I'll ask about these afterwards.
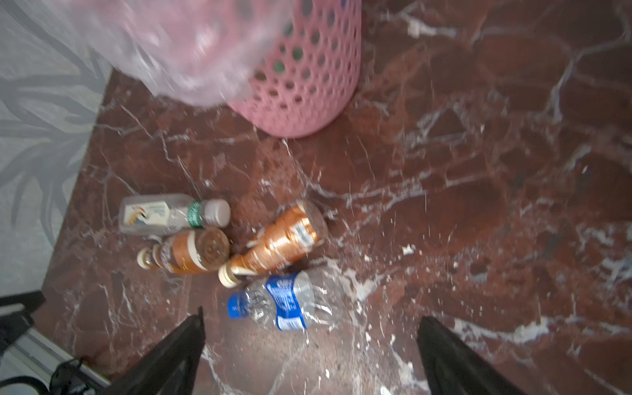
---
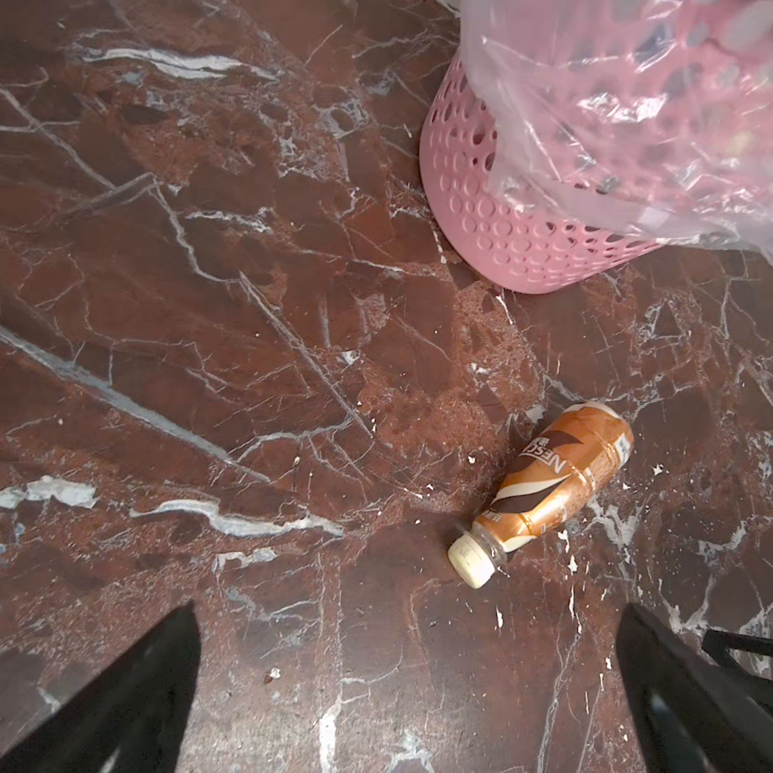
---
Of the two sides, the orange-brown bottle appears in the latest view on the right.
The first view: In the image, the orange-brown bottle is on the left.
